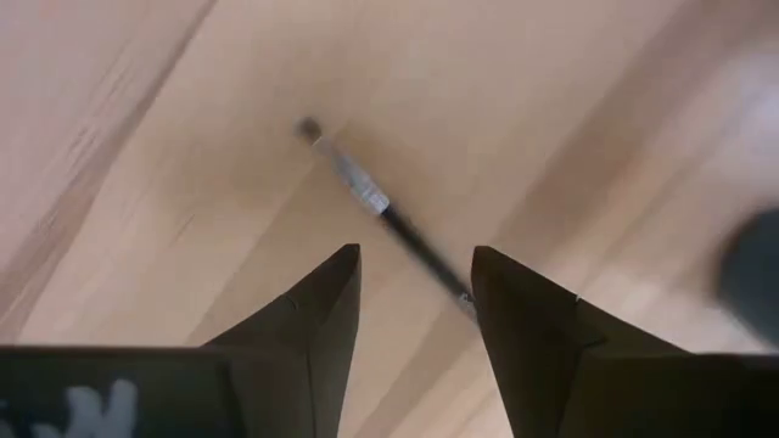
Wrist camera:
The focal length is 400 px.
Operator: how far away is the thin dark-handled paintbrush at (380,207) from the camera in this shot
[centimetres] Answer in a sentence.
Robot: It's about 13.3 cm away.
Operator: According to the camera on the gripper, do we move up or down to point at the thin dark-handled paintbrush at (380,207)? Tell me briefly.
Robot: Up from the camera's view.
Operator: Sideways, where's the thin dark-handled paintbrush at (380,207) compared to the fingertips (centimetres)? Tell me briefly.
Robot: About 1.3 cm left, I think.
